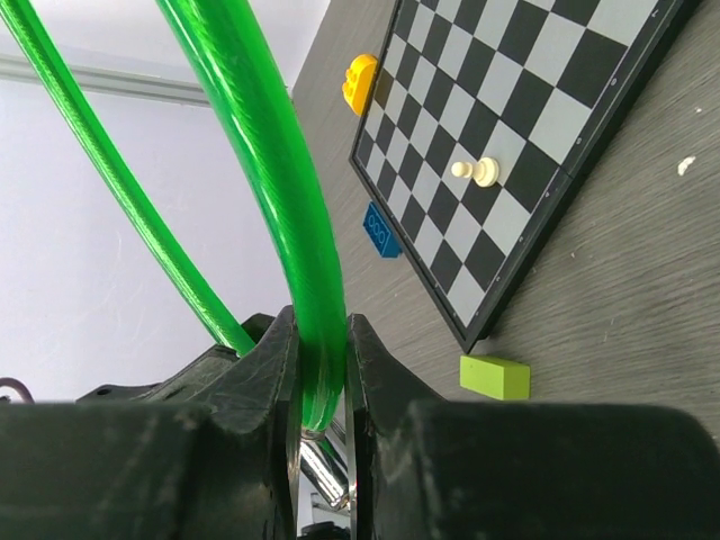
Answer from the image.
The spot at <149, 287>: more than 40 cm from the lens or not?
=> Yes.
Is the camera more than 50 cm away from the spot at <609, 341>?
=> No.
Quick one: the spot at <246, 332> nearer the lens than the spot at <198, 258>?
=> Yes.
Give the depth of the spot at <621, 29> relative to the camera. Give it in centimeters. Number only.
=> 26.8
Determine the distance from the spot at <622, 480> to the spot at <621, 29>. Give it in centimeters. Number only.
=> 30.3
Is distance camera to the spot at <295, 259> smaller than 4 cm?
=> No.
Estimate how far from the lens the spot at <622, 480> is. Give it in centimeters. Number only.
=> 3.2
